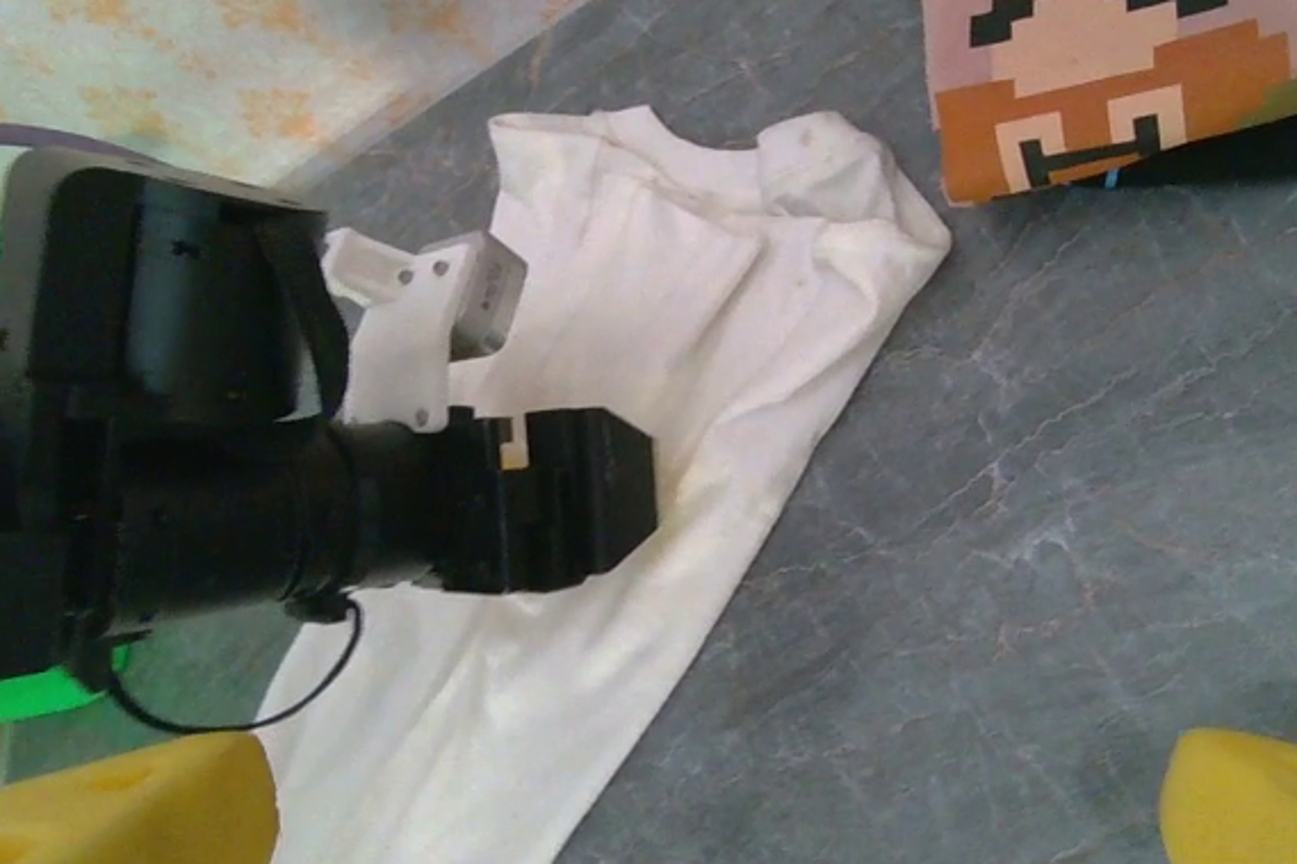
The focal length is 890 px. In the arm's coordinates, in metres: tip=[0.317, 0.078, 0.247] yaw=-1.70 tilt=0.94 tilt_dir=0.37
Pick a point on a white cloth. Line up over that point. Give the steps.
White cloth: pixel (716, 295)
Where the gripper would land: (1117, 752)
Offset right in the picture ~ -0.130 m
Offset up in the picture ~ 0.184 m
Picture right, in the arm's axes = (cos(yaw), sin(yaw)) = (cos(-1.70), sin(-1.70)) = (-0.129, -0.992)
Picture up, in the arm's axes = (-sin(yaw), cos(yaw)) = (0.992, -0.129)
Move = offset right * picture right + offset up * picture up = -0.130 * (-0.129, -0.992) + 0.184 * (0.992, -0.129) = (0.199, 0.105) m
New position = tip + move = (0.317, 0.078) + (0.199, 0.105) = (0.516, 0.183) m
Length of the move = sqrt(0.199**2 + 0.105**2) = 0.225 m
Lined up before moving (within 0.02 m)? 0.225 >= 0.02, so no
